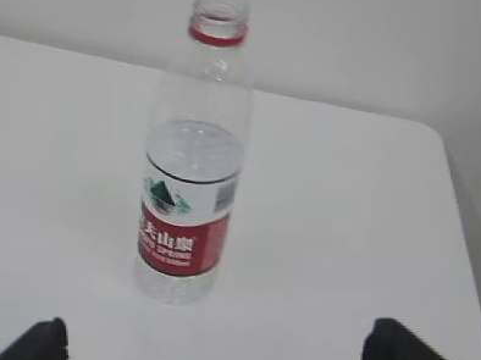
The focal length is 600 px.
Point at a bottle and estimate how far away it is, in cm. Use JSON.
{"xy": [203, 106], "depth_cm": 33.7}
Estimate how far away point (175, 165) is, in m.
0.361
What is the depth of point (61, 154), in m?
0.554
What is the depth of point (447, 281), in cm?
50.8
